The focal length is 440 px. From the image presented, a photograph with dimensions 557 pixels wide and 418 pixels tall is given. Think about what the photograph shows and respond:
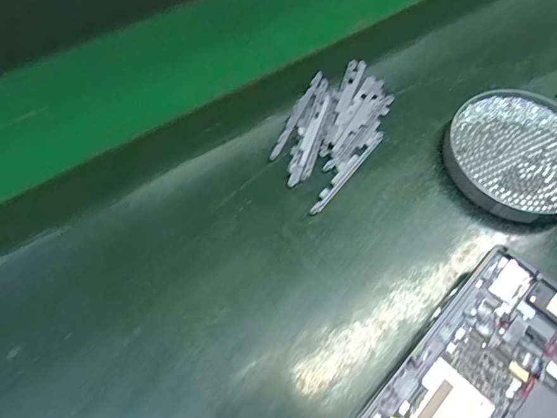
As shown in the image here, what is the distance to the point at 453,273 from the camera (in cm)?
31.9

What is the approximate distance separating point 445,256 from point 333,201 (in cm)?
9.1

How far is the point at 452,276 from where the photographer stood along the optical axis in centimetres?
31.8

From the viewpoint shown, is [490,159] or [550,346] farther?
[490,159]

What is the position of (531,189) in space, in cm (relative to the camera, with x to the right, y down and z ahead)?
(19.6, -1.5, 34.4)

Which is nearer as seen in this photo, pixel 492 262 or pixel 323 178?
pixel 492 262

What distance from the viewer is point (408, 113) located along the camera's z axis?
15.21 inches

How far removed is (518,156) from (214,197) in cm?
24.4

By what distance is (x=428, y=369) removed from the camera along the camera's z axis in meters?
0.260

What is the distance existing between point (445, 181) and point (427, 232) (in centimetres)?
4.9

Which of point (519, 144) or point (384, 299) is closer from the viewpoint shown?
point (384, 299)

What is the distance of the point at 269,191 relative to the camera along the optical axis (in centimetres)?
33.8

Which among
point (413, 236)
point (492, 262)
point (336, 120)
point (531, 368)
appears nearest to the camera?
point (531, 368)

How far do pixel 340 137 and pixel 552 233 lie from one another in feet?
0.576

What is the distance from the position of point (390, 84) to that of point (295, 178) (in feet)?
0.427

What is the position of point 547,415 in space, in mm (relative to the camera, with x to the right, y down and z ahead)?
(154, 118, 255)

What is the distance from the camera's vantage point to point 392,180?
35.2 centimetres

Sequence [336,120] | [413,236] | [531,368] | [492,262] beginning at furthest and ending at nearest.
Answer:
[336,120] → [413,236] → [492,262] → [531,368]

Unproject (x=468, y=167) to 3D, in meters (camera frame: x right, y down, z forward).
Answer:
(0.150, -0.033, 0.350)

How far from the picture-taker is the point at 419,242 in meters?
0.330

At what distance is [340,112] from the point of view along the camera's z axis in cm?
36.8

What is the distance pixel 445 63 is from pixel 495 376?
0.280 m

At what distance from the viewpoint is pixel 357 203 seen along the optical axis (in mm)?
339
